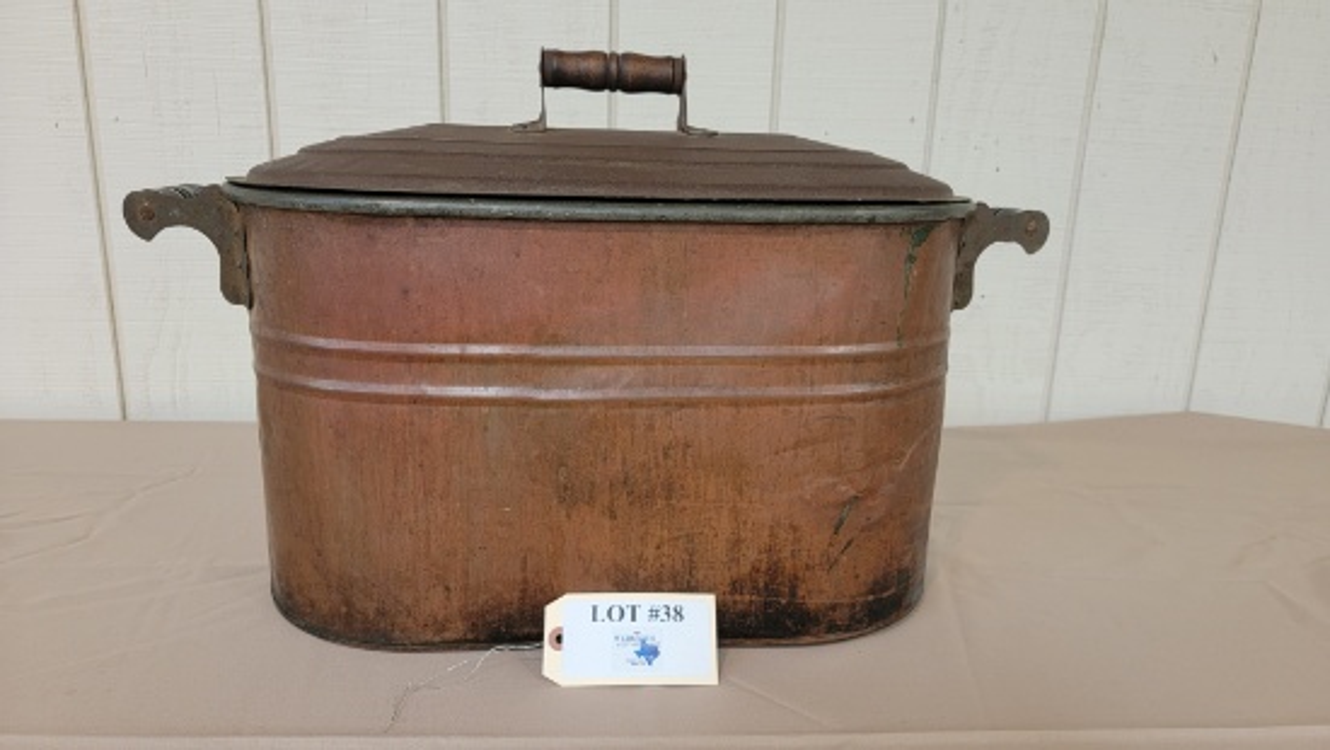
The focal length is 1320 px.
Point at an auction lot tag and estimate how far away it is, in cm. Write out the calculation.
Location: (632, 639)
Edges: (545, 639), (714, 639)
Size in the image = 714 - 545 = 169 px
Real size ~ 12.4 cm
Depth = focal length * real size / size in the image = 1320 * 12.4 / 169 = 96.9 cm
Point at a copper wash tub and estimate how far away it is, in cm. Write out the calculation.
Location: (591, 371)
Edges: (257, 364), (939, 378)
Size in the image = sqrt((939 - 257)**2 + (378 - 364)**2) = 682 px
Real size ~ 49.7 cm
Depth = focal length * real size / size in the image = 1320 * 49.7 / 682 = 96.2 cm
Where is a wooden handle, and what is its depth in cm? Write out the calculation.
Location: (610, 73)
Edges: (540, 68), (685, 76)
Size in the image = sqrt((685 - 540)**2 + (76 - 68)**2) = 145 px
Real size ~ 11.3 cm
Depth = focal length * real size / size in the image = 1320 * 11.3 / 145 = 102.9 cm
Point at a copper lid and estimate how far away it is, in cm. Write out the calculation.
Location: (598, 165)
Edges: (250, 170), (951, 194)
Size in the image = sqrt((951 - 250)**2 + (194 - 170)**2) = 701 px
Real size ~ 49.3 cm
Depth = focal length * real size / size in the image = 1320 * 49.3 / 701 = 92.8 cm
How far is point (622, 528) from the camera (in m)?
0.98
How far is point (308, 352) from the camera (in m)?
0.95
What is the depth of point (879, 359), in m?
0.98
